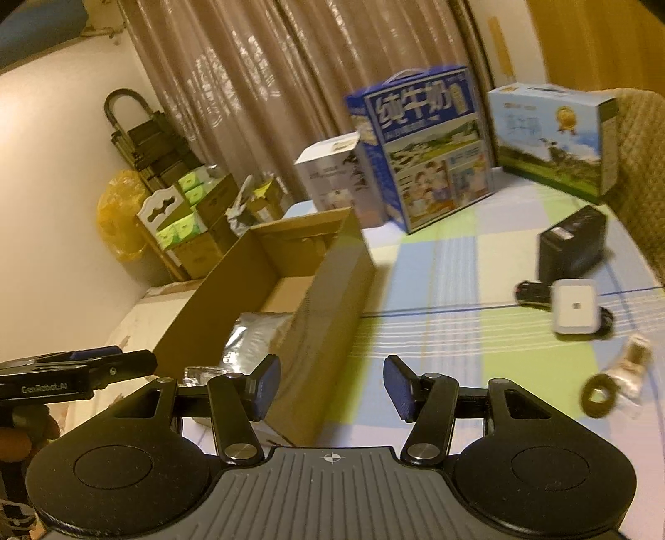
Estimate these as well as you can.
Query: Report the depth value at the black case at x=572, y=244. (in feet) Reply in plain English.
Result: The depth is 1.0 feet.
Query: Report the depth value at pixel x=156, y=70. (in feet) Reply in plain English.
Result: The depth is 4.7 feet.
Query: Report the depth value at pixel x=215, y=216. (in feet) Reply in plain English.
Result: The depth is 4.3 feet.
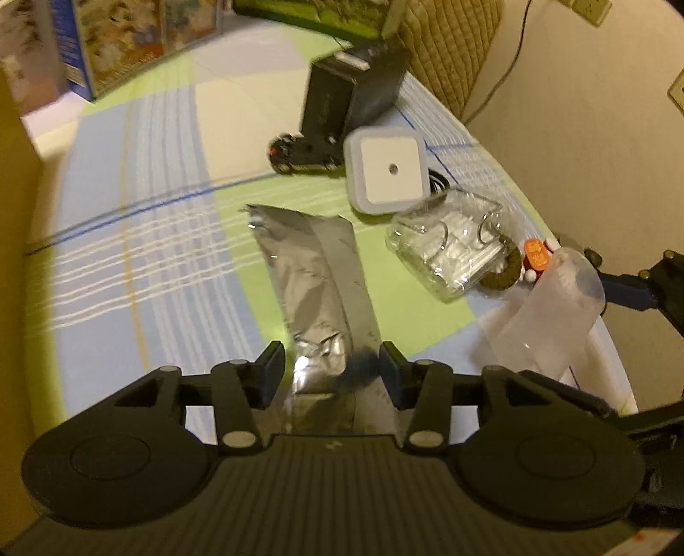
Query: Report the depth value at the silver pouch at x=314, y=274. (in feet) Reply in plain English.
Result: The depth is 0.5 feet.
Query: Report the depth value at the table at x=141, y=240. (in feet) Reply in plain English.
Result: The depth is 0.7 feet.
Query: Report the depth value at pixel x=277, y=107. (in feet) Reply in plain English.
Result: The depth is 1.0 feet.
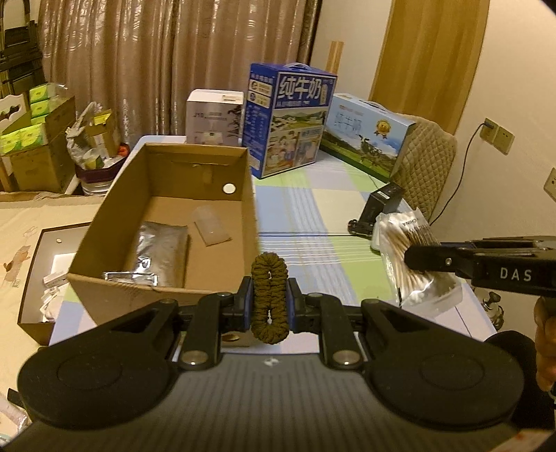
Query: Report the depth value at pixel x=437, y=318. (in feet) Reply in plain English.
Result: The depth is 1.3 feet.
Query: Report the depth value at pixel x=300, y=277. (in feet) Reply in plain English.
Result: The depth is 1.4 feet.
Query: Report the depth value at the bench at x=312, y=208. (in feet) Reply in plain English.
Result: The depth is 1.9 feet.
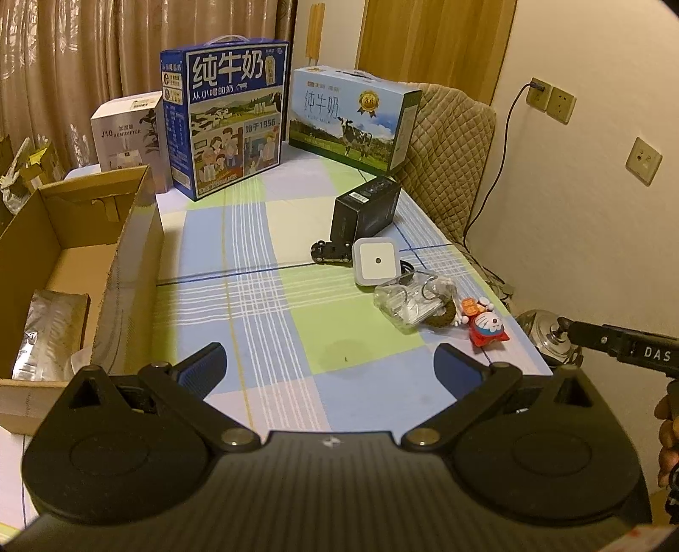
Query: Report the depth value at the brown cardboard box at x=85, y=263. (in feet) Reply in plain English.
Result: The depth is 1.3 feet.
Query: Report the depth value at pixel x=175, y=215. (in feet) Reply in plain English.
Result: The depth is 1.7 feet.
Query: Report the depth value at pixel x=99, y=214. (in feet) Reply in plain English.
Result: The depth is 1.3 feet.
